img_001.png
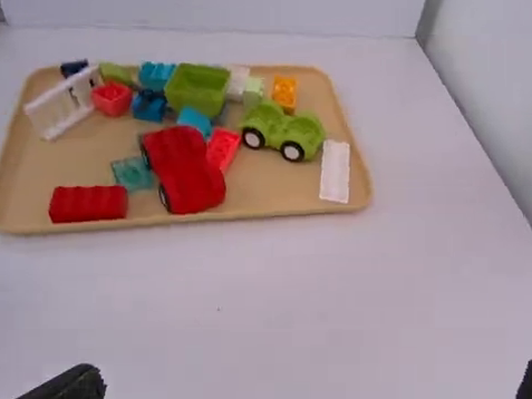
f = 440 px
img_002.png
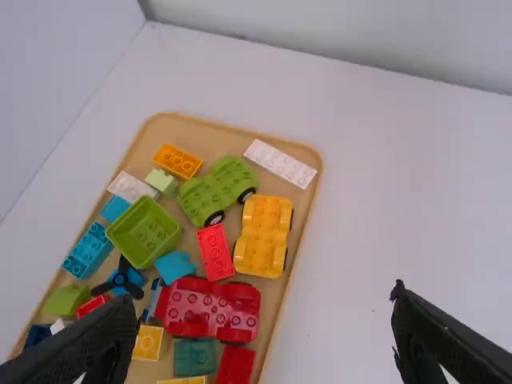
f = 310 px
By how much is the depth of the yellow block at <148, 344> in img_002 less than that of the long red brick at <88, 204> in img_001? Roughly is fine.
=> 8 cm.
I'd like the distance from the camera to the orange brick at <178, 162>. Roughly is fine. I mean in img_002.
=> 41 cm.
